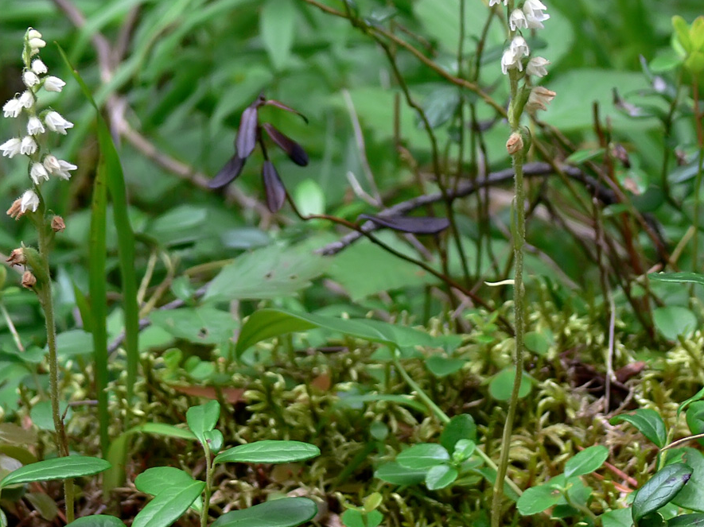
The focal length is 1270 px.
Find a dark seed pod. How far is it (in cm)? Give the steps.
Location: (410, 224)
Edge pixels: (359, 218), (447, 227)
Size in pixels = √((447 − 359)² + (227 − 218)²) = 88 px
Actual size ≈ 2.4 cm
Distance from the camera = focal length × actual size / size in pixels = 1270 × 2.4 / 88 = 34.6 cm
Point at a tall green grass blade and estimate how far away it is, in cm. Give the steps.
Location: (99, 305)
Edge pixels: (99, 169), (103, 455)
Size in pixels = √((103 − 99)² + (455 − 169)²) = 286 px
Actual size ≈ 7.3 cm
Distance from the camera = focal length × actual size / size in pixels = 1270 × 7.3 / 286 = 32.4 cm
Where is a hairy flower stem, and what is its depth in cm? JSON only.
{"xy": [517, 321], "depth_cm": 29.1}
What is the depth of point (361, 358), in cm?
39.1
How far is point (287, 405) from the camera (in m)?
0.371
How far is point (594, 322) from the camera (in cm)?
40.0
